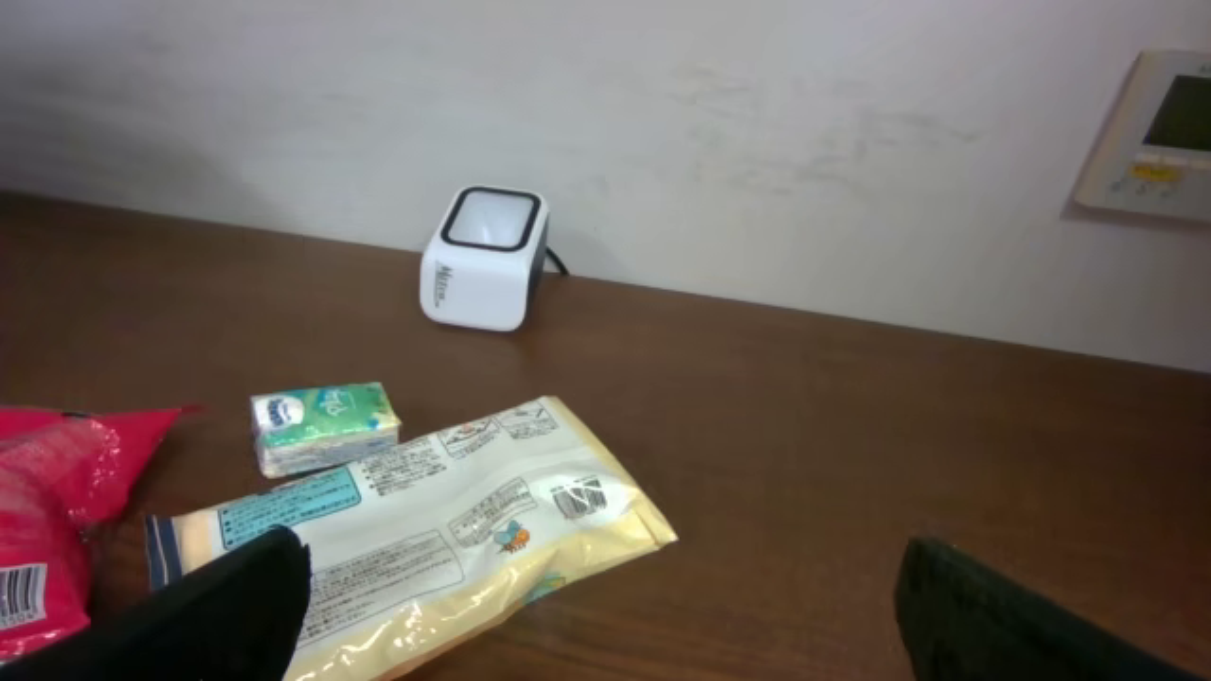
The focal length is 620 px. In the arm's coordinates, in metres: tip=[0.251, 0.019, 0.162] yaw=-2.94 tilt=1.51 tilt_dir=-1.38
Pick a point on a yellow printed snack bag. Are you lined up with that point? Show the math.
Yellow printed snack bag: at (451, 526)
Going straight down, the gripper lands: below the picture
Gap right in the picture ≈ -0.056 m
Gap up in the picture ≈ 0.143 m
Picture right, in the arm's axes = (cos(yaw), sin(yaw)) = (cos(-2.94), sin(-2.94)) = (-0.980, -0.200)
Picture up, in the arm's axes = (-sin(yaw), cos(yaw)) = (0.200, -0.980)
Move = gap right * picture right + gap up * picture up = -0.056 * (-0.980, -0.200) + 0.143 * (0.200, -0.980) = (0.083, -0.129) m
Target = tip + move = (0.251, 0.019) + (0.083, -0.129) = (0.334, -0.110) m
Length of the move = sqrt(0.083^2 + (-0.129)^2) = 0.153 m
Lined up (within 0.02 m)? 0.153 >= 0.02, so no
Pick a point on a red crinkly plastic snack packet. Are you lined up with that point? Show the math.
Red crinkly plastic snack packet: at (72, 456)
Going straight down, the gripper lands: below the picture
Gap right in the picture ≈ -0.229 m
Gap up in the picture ≈ 0.149 m
Picture right, in the arm's axes = (cos(yaw), sin(yaw)) = (cos(-2.94), sin(-2.94)) = (-0.980, -0.200)
Picture up, in the arm's axes = (-sin(yaw), cos(yaw)) = (0.200, -0.980)
Move = gap right * picture right + gap up * picture up = -0.229 * (-0.980, -0.200) + 0.149 * (0.200, -0.980) = (0.254, -0.100) m
Target = tip + move = (0.251, 0.019) + (0.254, -0.100) = (0.505, -0.081) m
Length of the move = sqrt(0.254^2 + (-0.100)^2) = 0.273 m
Lined up (within 0.02 m)? 0.273 >= 0.02, so no
